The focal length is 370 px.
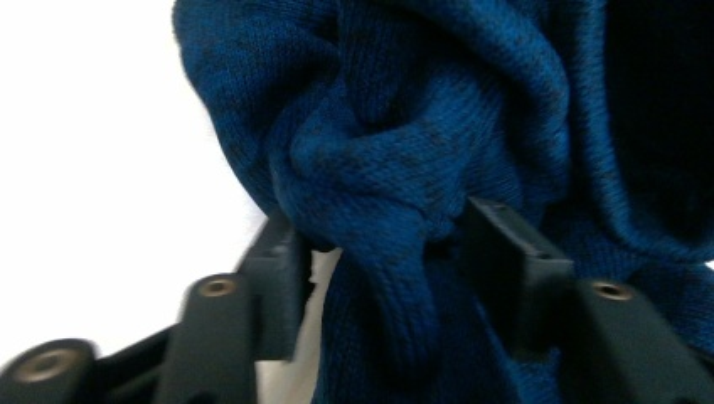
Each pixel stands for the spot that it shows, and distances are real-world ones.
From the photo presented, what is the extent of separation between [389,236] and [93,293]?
111 millimetres

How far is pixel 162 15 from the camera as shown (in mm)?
148

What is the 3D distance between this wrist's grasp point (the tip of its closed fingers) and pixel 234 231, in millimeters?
59

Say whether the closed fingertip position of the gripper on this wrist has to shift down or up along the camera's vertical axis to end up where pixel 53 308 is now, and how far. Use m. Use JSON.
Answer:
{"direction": "down", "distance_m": 0.029}

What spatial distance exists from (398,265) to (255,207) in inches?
2.96

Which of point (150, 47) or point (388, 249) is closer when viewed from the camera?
point (388, 249)

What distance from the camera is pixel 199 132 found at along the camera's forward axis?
0.141 meters

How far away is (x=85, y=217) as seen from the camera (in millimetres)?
130

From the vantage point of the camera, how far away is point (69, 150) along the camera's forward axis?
0.134m

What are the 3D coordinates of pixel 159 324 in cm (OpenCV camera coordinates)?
(-6.9, 4.2, 12.7)

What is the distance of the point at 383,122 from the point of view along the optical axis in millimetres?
93

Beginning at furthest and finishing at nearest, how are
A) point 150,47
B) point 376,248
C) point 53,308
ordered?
point 150,47, point 53,308, point 376,248

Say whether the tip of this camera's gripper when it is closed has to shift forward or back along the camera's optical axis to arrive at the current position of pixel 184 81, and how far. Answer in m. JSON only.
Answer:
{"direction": "forward", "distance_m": 0.030}

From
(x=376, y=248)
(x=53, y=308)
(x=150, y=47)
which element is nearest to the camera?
(x=376, y=248)

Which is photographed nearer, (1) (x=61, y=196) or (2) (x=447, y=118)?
(2) (x=447, y=118)

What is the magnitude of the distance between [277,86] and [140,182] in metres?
0.073

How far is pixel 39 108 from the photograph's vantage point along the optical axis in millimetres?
135

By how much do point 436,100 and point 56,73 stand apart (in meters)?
0.145

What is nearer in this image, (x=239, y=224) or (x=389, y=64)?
(x=389, y=64)

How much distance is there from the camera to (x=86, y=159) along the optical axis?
13.4cm

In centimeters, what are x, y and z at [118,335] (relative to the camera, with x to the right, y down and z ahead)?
(-8.2, 4.6, 12.4)

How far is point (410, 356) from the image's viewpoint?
0.083 metres

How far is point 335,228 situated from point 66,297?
10.9 cm

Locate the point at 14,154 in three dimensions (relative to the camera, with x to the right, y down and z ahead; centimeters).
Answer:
(-12.4, -1.7, 13.1)

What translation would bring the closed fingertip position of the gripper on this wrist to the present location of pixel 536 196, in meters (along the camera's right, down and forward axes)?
(0.053, -0.010, 0.014)

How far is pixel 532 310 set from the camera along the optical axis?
0.241 feet

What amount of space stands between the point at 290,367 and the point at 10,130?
133mm
